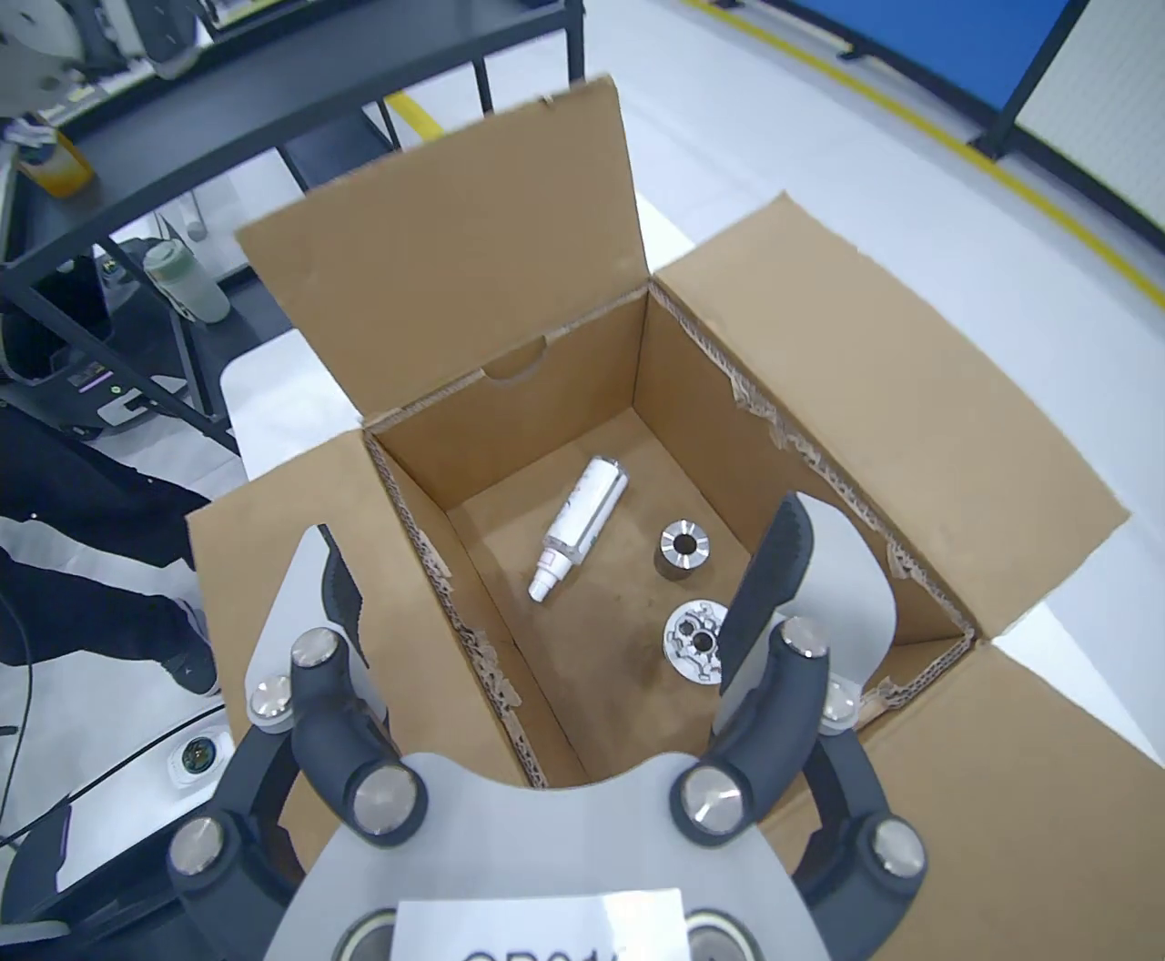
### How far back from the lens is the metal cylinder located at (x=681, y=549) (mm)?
Roughly 361 mm

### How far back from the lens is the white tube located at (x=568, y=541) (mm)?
Roughly 361 mm

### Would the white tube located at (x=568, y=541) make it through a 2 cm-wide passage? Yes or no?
No

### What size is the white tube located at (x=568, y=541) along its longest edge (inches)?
Roughly 5.3 in

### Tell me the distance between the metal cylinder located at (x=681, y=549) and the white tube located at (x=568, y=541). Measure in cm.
Roughly 9.2 cm

